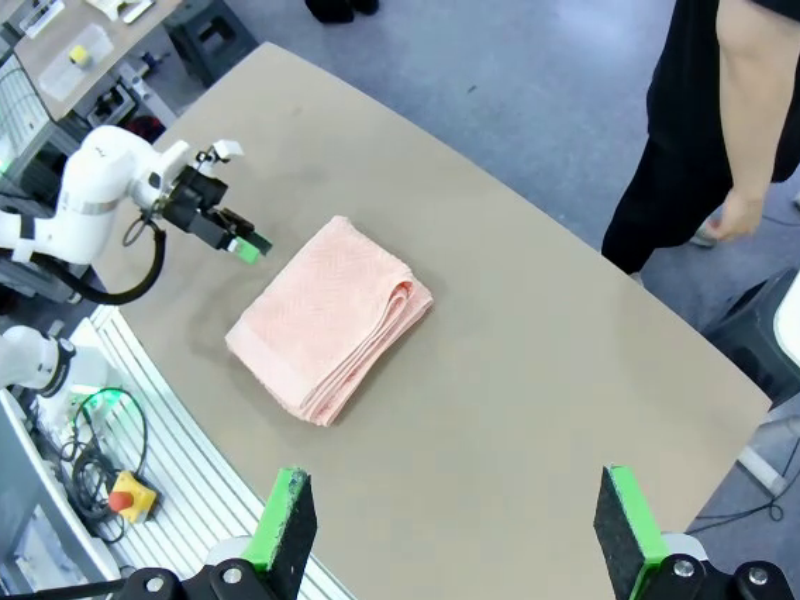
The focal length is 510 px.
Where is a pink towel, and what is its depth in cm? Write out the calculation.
Location: (345, 299)
Edges: (269, 389), (385, 253)
Apparent span = sqrt((385 - 269)^2 + (389 - 253)^2) = 179 px
Physical span ≈ 24.6 cm
Depth = focal length * physical span / apparent span = 510 * 24.6 / 179 = 70.1 cm
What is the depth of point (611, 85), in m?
1.839
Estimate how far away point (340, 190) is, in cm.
80.8
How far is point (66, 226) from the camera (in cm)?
52.9
